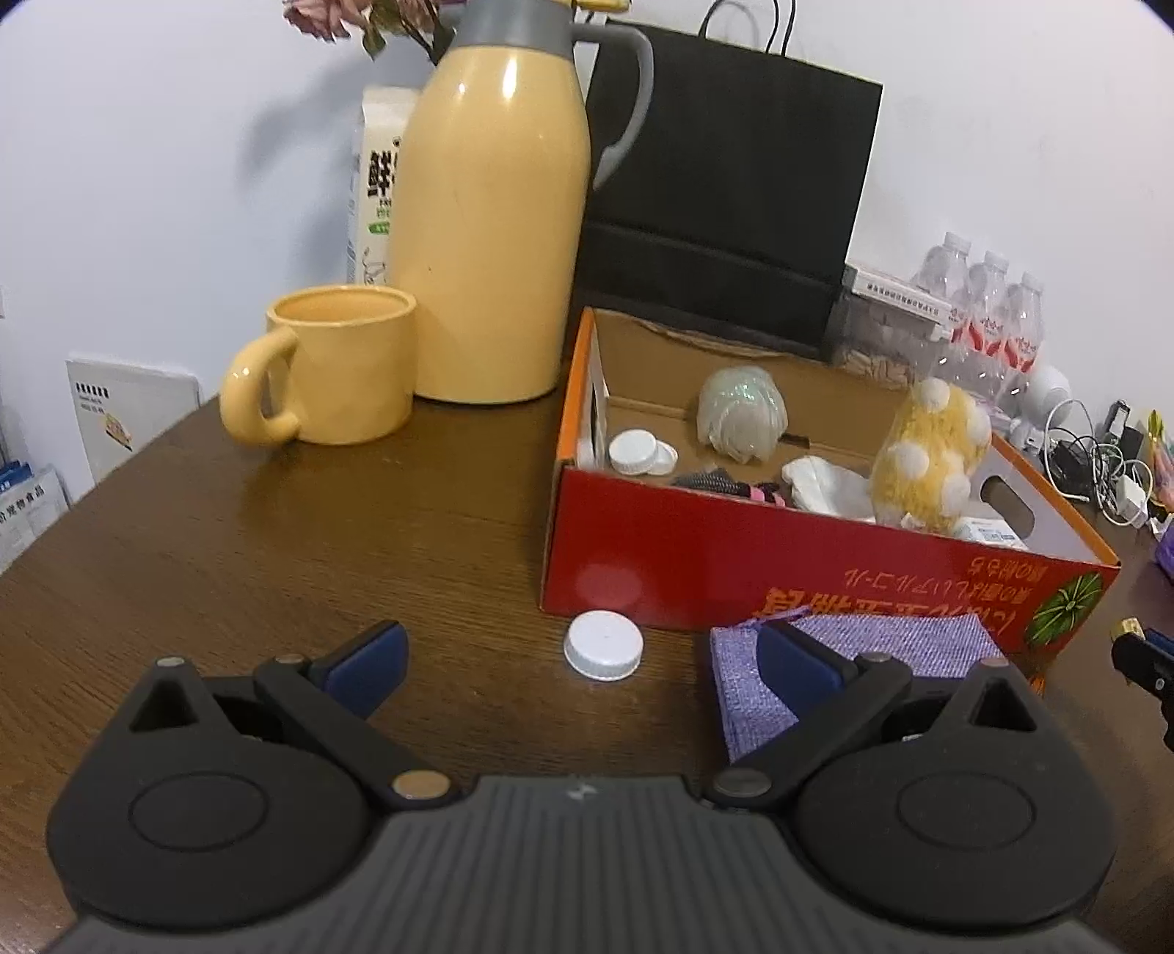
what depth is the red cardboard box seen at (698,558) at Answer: 19.4 cm
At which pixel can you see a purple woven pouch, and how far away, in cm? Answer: (913,643), 18.8 cm
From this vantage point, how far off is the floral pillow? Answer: I can't spot any floral pillow.
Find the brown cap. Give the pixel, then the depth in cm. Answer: I can't see the brown cap here.
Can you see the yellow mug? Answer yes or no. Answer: yes
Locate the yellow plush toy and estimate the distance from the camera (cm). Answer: (932,459), 24.3 cm
